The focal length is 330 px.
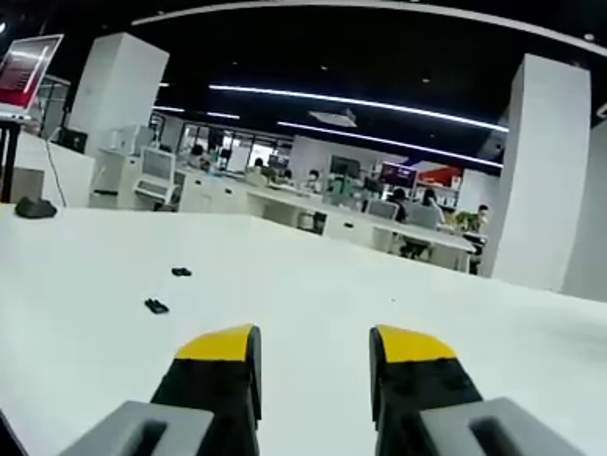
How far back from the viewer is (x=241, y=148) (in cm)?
529.9

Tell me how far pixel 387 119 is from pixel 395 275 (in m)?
4.350

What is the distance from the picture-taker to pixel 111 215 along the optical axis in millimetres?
721

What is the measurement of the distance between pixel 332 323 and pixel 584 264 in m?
3.551

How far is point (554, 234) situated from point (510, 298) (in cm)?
221.7

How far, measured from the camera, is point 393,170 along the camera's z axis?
4.911 metres

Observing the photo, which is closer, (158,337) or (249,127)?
(158,337)

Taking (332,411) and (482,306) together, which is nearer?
(332,411)

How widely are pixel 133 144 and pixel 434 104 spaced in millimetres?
4186

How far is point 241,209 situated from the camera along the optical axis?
3.132 meters

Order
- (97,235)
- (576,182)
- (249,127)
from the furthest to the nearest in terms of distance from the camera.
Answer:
1. (249,127)
2. (576,182)
3. (97,235)

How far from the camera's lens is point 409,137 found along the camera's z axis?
488.6 cm

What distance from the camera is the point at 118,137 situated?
4.062 metres

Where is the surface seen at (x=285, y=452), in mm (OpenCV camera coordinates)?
(-16, 168, 206)

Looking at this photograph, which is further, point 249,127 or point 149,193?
point 249,127

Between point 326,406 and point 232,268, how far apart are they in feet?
1.260

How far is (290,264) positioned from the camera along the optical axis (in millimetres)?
753

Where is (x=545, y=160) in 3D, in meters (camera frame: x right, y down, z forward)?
(2.209, -0.557, 2.394)

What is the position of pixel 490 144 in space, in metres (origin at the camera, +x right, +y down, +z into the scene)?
(2.857, -1.212, 4.362)

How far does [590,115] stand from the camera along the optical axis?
2.444 meters

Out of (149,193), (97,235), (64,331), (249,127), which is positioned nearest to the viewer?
(64,331)

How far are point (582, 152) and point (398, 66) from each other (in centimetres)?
240.2

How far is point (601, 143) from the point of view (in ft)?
8.093
